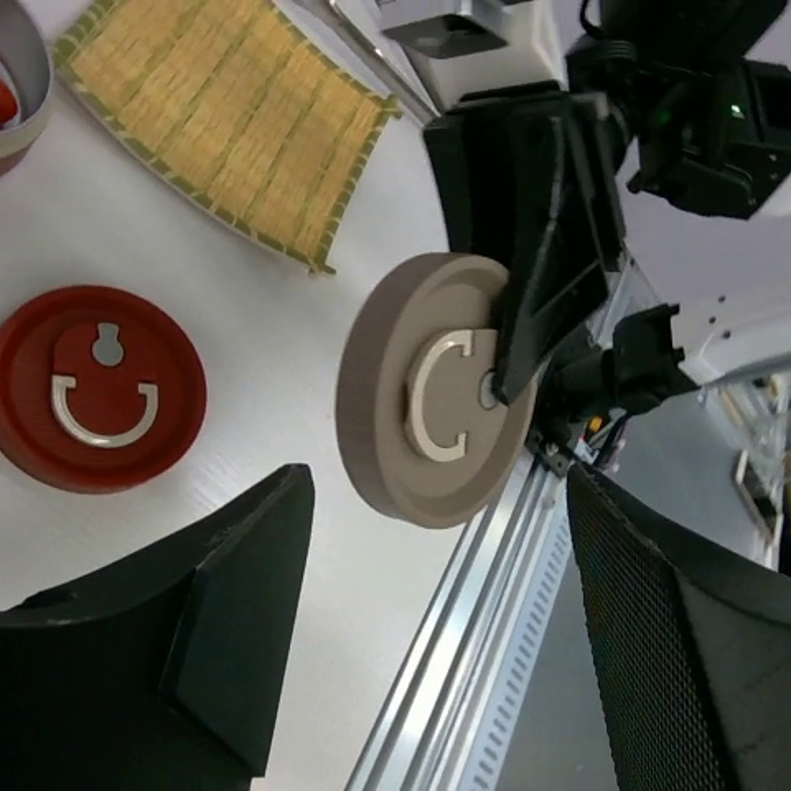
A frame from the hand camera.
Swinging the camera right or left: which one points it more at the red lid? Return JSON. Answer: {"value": "left"}
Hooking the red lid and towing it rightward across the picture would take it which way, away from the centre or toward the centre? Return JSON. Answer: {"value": "toward the centre"}
